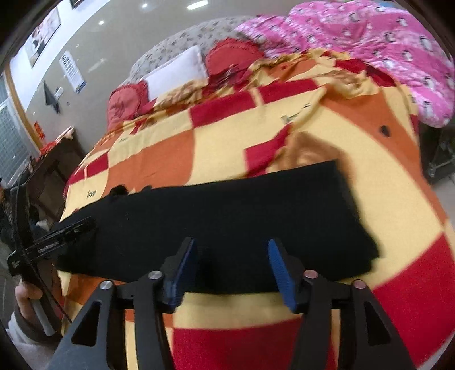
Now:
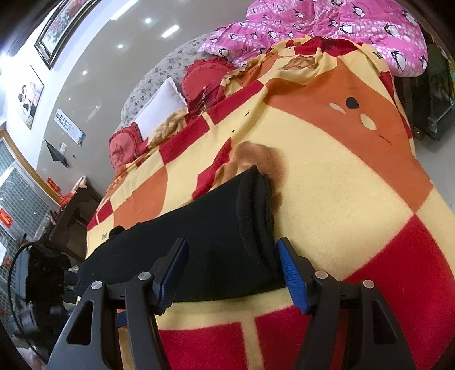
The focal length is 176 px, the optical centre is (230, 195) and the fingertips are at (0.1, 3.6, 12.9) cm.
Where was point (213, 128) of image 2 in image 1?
[261, 106]
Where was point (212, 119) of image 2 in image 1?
[262, 98]
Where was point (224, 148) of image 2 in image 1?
[283, 131]
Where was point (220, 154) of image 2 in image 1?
[279, 136]
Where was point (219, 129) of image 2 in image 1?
[267, 109]
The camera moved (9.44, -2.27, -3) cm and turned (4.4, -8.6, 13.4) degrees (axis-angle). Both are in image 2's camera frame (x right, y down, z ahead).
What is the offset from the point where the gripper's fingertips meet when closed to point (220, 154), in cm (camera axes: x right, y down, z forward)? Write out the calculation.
In image 1: (279, 136)
Lens distortion: small
Corrected for the turn = (279, 136) rotated by (-4.4, 8.6, -13.4) degrees = (293, 135)
Disparity in x = 293 - 220 = 73 px
Pixels from centre = 293 - 230 = 63 px
Depth = (focal length * move right - pixels from centre * move ahead) / disparity = (176 * 9.44 - 63 * (-3)) / 73 = (1661.44 - (-189)) / 73 = 1850.44 / 73 = 25.3 cm
Right of the camera = (x - centre x) * depth / focal length = (220 - 230) * 25.3 / 176 = -1.4 cm
Down from the camera = (y - centre y) * depth / focal length = (154 - 195) * 25.3 / 176 = -5.9 cm
From the fingertips = (right, down, depth) - fingertips = (-1.4, -5.9, 25.3) - (0.1, 3.6, 12.9) = (-1.5, -9.5, 12.4) cm
Between the fingers? no
